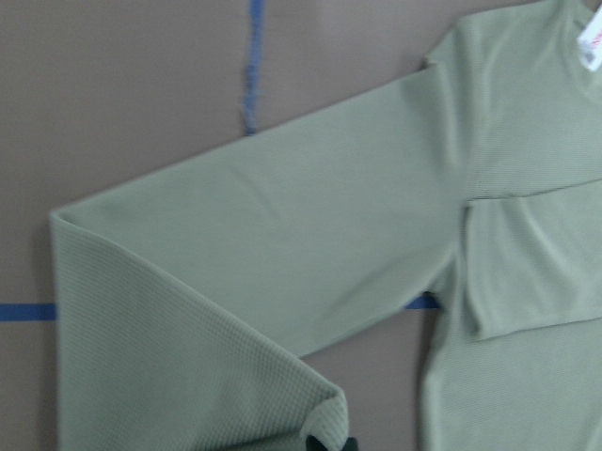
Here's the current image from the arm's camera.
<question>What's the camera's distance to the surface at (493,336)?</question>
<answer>364 millimetres.</answer>
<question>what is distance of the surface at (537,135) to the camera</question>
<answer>393 millimetres.</answer>
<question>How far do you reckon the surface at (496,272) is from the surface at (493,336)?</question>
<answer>53 millimetres.</answer>
